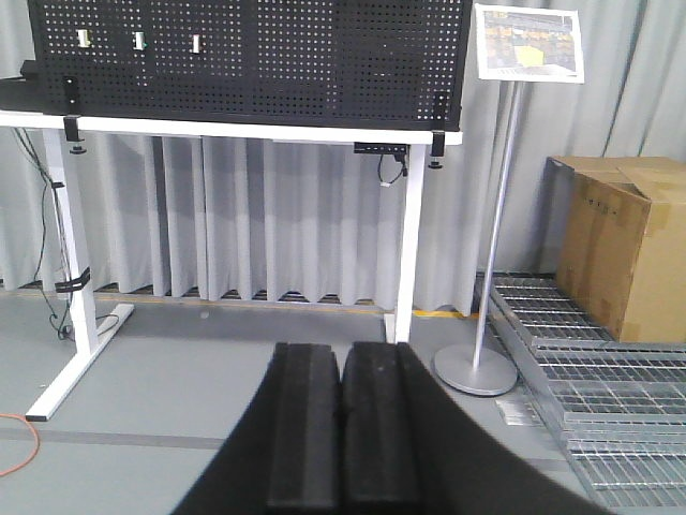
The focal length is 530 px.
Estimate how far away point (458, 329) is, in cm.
214.8
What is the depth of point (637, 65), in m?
2.053
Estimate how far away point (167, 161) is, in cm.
202.6
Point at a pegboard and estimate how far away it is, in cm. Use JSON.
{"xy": [248, 55], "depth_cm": 124.7}
